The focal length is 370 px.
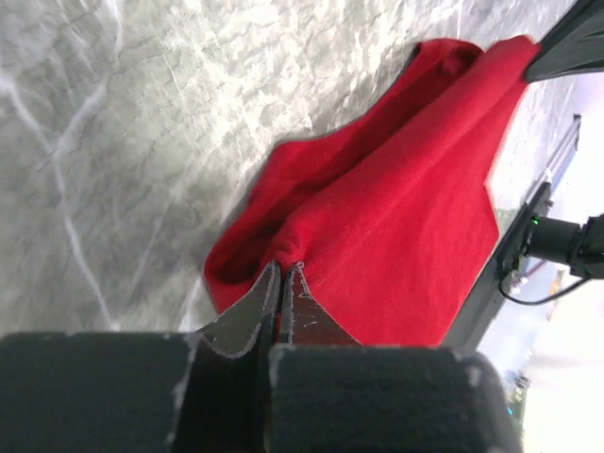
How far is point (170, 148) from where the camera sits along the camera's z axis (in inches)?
5.79

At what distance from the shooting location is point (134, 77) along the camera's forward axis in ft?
0.432

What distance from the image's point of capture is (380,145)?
0.695 feet

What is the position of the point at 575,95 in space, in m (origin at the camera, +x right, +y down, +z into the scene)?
(0.459, -0.222, 0.610)

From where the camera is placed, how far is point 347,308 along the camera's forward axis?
228mm

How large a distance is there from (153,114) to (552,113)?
0.594 metres

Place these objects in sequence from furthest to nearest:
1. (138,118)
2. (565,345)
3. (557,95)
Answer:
(565,345)
(557,95)
(138,118)

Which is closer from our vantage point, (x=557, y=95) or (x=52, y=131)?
(x=52, y=131)

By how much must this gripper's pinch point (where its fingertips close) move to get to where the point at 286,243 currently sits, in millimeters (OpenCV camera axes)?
(-1, -11, 30)

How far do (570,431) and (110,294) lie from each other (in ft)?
3.967

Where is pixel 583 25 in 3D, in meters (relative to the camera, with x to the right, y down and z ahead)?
(0.178, -0.128, 0.230)

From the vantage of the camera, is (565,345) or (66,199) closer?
(66,199)

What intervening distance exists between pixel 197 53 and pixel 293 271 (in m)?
0.094

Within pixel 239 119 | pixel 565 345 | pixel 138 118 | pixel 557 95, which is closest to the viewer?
pixel 138 118

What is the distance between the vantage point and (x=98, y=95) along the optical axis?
0.125 m

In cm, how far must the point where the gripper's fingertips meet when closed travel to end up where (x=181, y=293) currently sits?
5.2

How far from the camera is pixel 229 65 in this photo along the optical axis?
0.515 feet

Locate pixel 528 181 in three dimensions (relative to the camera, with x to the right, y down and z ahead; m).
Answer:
(0.331, -0.068, 0.530)

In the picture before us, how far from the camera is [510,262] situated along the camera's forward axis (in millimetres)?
520

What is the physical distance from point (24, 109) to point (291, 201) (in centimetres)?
11.2

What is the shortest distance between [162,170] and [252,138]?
0.046 m

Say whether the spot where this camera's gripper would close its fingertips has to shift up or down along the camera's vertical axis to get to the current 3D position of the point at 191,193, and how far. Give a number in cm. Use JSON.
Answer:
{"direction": "up", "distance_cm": 3.3}

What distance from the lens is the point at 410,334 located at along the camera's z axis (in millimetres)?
275

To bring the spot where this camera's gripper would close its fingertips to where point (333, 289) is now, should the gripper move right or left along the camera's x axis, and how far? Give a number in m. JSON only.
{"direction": "right", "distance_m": 0.025}

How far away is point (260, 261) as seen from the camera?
0.178m

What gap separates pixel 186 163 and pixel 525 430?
3.836 ft

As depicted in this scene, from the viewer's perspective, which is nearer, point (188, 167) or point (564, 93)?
point (188, 167)
